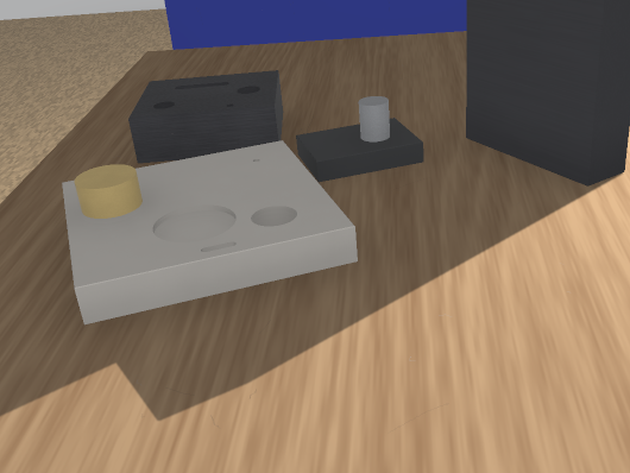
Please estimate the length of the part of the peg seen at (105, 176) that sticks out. 0.020 m
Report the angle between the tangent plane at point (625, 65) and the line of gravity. 0°
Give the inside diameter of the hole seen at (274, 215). 0.028 m
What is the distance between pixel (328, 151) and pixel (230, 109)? 0.090 m
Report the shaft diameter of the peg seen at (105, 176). 0.038 m
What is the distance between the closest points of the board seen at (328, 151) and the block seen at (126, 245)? 0.014 m
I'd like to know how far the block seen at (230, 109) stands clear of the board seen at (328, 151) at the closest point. 0.017 m
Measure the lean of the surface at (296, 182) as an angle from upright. 90°
